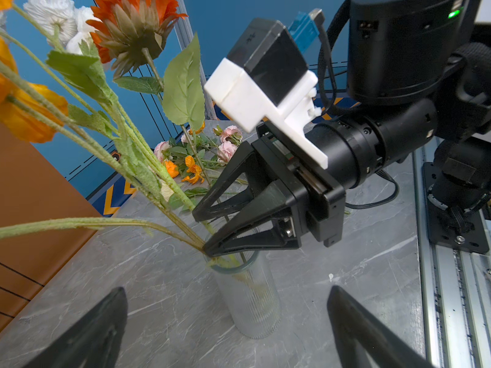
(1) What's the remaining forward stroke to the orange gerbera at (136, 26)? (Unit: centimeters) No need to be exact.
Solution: Along the tool axis, the orange gerbera at (136, 26) sits beyond the tool tip by 19 centimeters.
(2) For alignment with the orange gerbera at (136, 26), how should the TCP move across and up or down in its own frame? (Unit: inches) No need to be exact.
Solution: Aligning the claw with the orange gerbera at (136, 26) in the gripper's frame takes 4 inches left and 5 inches up.
